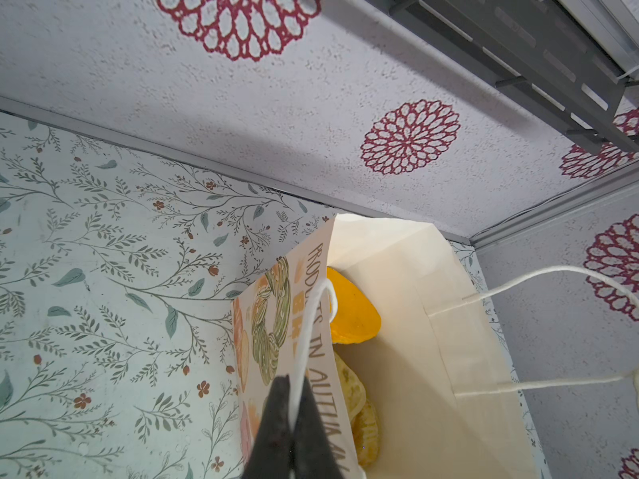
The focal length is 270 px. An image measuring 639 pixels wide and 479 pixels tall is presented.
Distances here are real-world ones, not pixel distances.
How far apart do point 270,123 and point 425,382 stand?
1.328 feet

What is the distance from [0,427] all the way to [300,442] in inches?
14.47

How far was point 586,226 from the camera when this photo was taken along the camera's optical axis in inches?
27.10

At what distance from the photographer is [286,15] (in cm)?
31.9

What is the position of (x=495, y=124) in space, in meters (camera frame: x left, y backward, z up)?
(-0.303, -0.504, 0.190)

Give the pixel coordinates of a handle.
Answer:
(309,327)

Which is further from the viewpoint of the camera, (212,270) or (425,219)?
(425,219)

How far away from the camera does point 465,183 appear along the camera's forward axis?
645 millimetres

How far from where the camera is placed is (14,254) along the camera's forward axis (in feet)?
0.91

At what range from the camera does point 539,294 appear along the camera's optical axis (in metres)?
0.74

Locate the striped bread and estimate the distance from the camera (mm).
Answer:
(364,419), 283 mm

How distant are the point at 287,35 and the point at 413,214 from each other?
0.53m

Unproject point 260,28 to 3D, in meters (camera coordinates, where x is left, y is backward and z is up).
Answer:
(0.075, -0.327, 0.248)

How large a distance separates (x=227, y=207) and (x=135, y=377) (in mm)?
263

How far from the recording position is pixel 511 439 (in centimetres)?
20.6

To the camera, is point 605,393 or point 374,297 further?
point 605,393

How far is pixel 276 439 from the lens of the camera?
0.217 ft

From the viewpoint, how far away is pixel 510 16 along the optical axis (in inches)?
11.35

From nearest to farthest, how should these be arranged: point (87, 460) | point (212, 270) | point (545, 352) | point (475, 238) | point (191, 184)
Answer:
point (87, 460) < point (212, 270) < point (191, 184) < point (545, 352) < point (475, 238)
